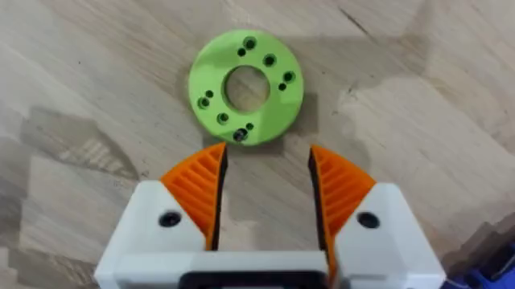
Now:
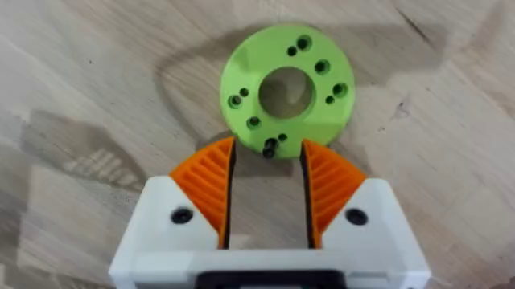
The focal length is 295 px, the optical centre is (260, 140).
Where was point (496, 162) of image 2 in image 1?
[437, 139]
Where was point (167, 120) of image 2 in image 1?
[148, 111]
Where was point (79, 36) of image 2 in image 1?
[69, 41]
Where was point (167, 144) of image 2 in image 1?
[148, 132]
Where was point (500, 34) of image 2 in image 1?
[429, 27]
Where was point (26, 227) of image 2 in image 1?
[27, 212]
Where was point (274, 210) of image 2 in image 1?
[245, 189]
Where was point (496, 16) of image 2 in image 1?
[424, 11]
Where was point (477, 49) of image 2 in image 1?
[411, 40]
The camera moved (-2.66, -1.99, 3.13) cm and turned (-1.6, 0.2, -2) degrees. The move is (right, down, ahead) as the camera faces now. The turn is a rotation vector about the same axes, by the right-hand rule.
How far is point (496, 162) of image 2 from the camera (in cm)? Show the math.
Same point in image 1: (437, 139)
Lens distortion: small
Corrected for the turn = (437, 139) rotated by (1.6, -0.2, 2) degrees = (436, 137)
Parallax in x = 436 − 496 = -60 px
Pixels from centre = 436 − 260 = 176 px
Depth = (focal length × move right − pixels from centre × move ahead) ÷ parallax = (295 × (-2.66) − 176 × 3.13) ÷ (-60) = (-784.7 − 550.88) ÷ (-60) = -1335.58 ÷ (-60) = 22.3 cm
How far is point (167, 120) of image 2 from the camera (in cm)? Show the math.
Same point in image 1: (148, 111)
Lens distortion: small
Corrected for the turn = (148, 111) rotated by (1.6, -0.2, 2) degrees = (148, 99)
Parallax in y = 99 − 120 = -21 px
Pixels from centre = 99 − 140 = -41 px
Depth = (focal length × move down − pixels from centre × move ahead) ÷ parallax = (295 × (-1.99) − (-41) × 3.13) ÷ (-21) = (-587.05 − (-128.33)) ÷ (-21) = -458.72 ÷ (-21) = 21.8 cm
